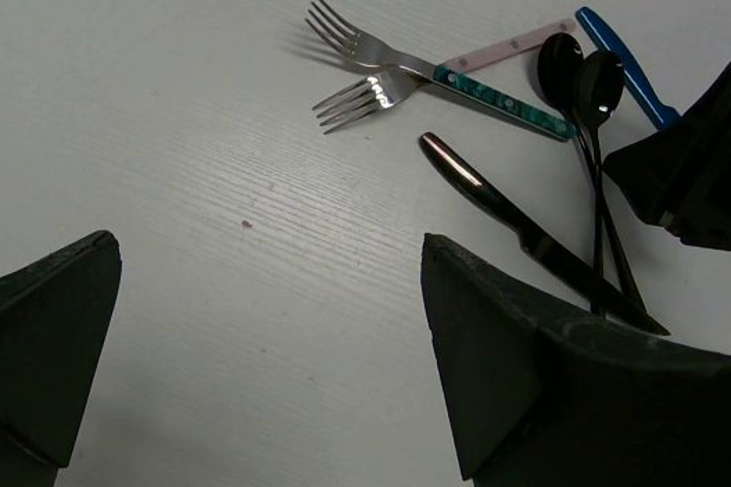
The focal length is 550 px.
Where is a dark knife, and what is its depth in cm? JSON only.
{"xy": [520, 235], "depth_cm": 37.3}
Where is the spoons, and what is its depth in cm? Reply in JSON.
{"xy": [576, 74], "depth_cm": 38.8}
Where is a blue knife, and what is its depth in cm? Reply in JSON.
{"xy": [630, 64], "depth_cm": 41.0}
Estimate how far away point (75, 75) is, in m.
0.355
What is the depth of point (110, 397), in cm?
32.1
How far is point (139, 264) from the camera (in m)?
0.337
